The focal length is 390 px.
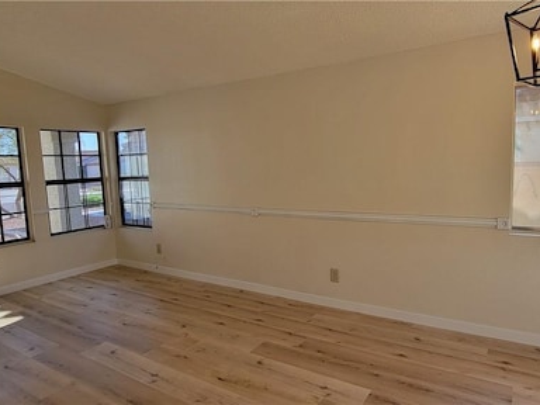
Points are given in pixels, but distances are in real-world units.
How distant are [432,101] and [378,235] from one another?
3.87ft

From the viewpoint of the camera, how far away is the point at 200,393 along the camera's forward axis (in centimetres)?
245

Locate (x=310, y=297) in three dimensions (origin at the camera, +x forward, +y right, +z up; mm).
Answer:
(3842, 406, -936)

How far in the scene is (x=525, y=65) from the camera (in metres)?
2.60

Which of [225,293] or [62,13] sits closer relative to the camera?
[62,13]

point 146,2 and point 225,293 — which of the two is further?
point 225,293

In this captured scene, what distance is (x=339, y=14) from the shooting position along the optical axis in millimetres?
2654

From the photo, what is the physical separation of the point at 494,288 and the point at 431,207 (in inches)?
30.3

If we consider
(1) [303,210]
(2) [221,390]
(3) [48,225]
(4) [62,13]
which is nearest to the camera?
(2) [221,390]

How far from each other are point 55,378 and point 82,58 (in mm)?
2785

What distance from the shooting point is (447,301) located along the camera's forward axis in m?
3.08

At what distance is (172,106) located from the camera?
471 cm

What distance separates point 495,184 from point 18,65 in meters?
4.69

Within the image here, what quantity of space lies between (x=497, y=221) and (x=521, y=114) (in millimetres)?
786

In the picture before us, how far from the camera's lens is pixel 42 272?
4.86 m

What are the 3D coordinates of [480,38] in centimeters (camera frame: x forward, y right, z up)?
(273, 152, 118)

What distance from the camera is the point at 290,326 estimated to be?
10.8ft

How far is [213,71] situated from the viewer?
3872mm

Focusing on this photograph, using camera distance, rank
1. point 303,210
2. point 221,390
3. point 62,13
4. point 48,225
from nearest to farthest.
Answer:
point 221,390 < point 62,13 < point 303,210 < point 48,225

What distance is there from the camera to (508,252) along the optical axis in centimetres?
279

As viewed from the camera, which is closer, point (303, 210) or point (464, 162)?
point (464, 162)

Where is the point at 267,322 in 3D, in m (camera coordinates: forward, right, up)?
(3.42, -0.01, -1.05)

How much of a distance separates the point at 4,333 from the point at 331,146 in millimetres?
3200
